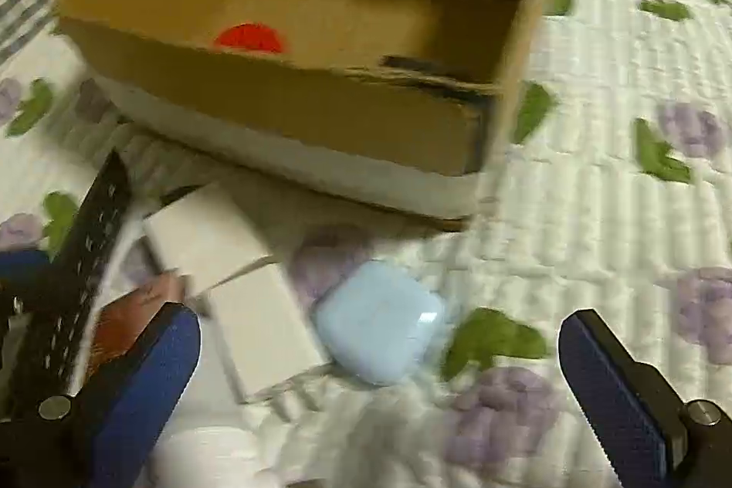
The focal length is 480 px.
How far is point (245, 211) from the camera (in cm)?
24.4
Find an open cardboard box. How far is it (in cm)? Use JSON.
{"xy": [305, 99], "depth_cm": 16.7}
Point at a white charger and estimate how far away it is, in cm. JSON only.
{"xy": [266, 338], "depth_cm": 19.1}
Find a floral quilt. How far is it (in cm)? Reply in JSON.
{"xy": [730, 215], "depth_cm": 17.9}
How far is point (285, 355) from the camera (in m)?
0.188
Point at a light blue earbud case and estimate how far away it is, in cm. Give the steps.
Position in the image: (378, 330)
Endpoints: (339, 365), (421, 283)
Apparent size = √((421 − 339)² + (365 − 283)²) = 116 px
True size ≈ 5.0 cm
Distance = focal length × true size / apparent size = 480 × 5.0 / 116 = 20.7 cm
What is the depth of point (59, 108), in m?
0.270
